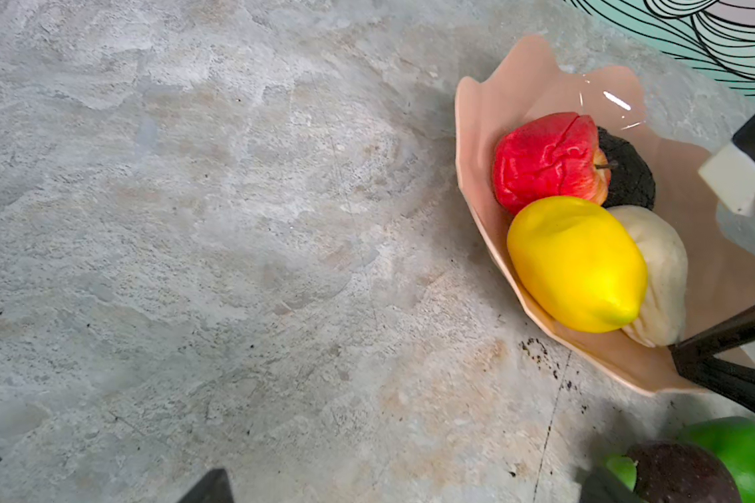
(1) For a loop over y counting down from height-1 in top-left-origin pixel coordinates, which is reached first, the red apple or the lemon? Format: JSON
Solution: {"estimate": "the lemon"}
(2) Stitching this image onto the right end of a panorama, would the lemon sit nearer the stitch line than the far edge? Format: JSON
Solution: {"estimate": "no"}
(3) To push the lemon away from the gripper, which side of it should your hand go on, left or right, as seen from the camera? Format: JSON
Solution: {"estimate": "left"}
